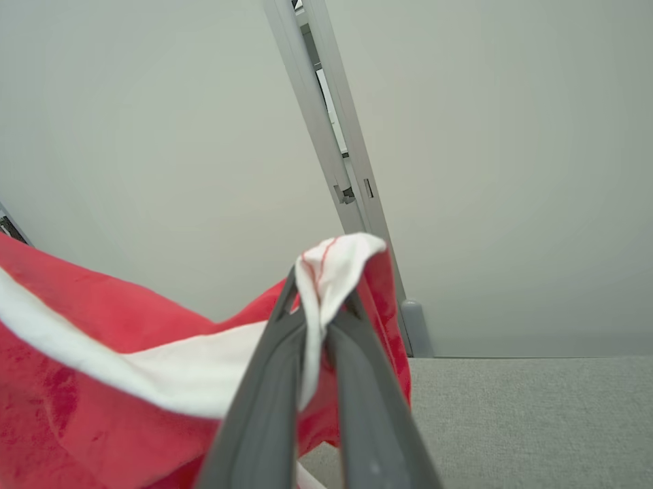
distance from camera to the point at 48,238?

88.2 centimetres

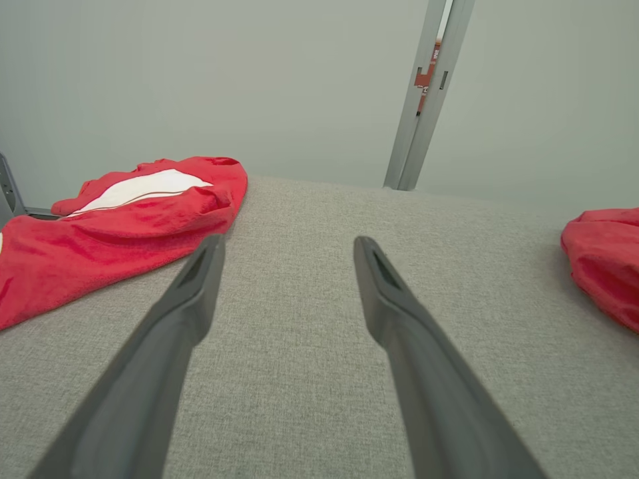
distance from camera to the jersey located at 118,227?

25.8 centimetres

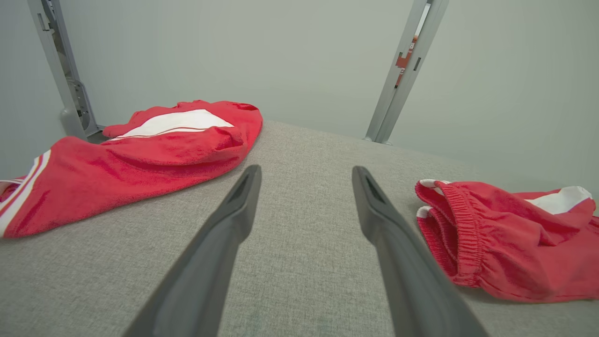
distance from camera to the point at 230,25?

60.9 centimetres

